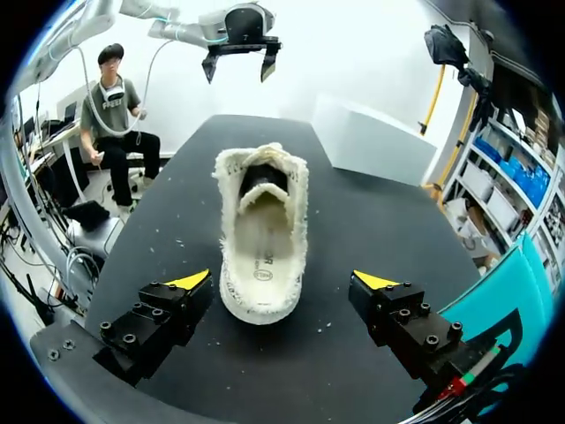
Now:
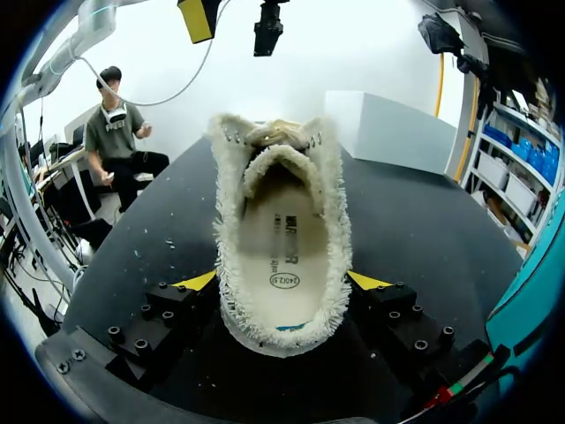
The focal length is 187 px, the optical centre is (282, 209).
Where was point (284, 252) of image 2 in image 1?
[264, 255]
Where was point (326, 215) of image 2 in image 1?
[293, 236]
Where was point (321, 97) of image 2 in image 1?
[316, 92]
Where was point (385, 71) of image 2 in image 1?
[383, 74]
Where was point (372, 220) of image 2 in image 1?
[337, 230]
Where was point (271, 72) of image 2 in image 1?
hidden
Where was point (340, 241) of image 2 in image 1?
[299, 255]
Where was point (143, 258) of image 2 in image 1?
[158, 252]
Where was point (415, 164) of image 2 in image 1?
[391, 176]
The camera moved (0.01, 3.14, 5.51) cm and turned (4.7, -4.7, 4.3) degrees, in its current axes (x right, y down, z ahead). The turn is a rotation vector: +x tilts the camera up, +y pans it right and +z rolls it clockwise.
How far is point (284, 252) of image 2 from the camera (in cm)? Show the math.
Match in image 1: (264, 255)
Lens distortion: small
With the camera's turn undone = (264, 255) rotated by (-4.7, 4.7, -4.3) degrees = (283, 272)
Disparity in y = 272 − 252 = 20 px
Pixels from centre = 272 − 209 = 63 px
Depth = (focal length × move down − pixels from centre × move ahead) ÷ disparity = (187 × 3.14 − 63 × 5.51) ÷ 20 = (587.18 − 347.13) ÷ 20 = 240.05 ÷ 20 = 12.0 cm
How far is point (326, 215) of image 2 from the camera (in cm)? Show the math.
Match in image 1: (293, 236)
Lens distortion: small
With the camera's turn undone = (293, 236) rotated by (-4.7, 4.7, -4.3) degrees = (311, 251)
Disparity in y = 251 − 215 = 36 px
Pixels from centre = 251 − 209 = 42 px
Depth = (focal length × move down − pixels from centre × move ahead) ÷ disparity = (187 × 3.14 − 42 × 5.51) ÷ 36 = (587.18 − 231.42) ÷ 36 = 355.76 ÷ 36 = 9.9 cm
